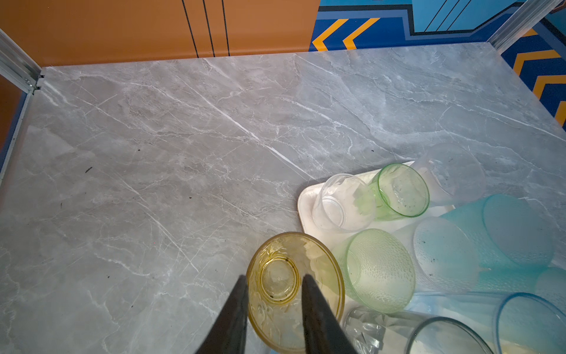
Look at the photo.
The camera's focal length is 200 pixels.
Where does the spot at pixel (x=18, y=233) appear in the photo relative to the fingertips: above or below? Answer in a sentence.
The spot at pixel (x=18, y=233) appears above the fingertips in the photo.
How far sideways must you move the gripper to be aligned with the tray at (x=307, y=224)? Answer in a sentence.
Laterally, the tray at (x=307, y=224) lies away from the gripper tips by 2.1in to the right.
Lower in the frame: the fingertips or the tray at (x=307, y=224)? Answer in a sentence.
In the frame, the fingertips appear lower than the tray at (x=307, y=224).
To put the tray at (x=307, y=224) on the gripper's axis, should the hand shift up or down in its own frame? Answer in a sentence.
In the gripper's frame, pointing straight at the tray at (x=307, y=224) requires the gripper to move down.
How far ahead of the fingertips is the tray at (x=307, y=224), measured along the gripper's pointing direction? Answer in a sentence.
The approach depth from the fingertips to the tray at (x=307, y=224) is about 7.4in.
